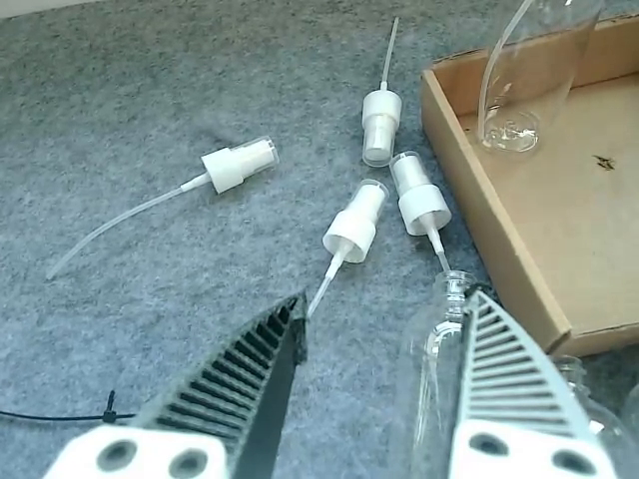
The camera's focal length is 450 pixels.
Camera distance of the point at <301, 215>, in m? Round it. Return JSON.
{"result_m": 0.25}
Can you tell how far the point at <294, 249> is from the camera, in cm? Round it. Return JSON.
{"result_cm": 24}
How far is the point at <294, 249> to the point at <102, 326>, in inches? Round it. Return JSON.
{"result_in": 4}
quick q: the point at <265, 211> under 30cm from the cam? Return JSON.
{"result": true}
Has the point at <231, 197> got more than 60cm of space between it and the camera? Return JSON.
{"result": false}
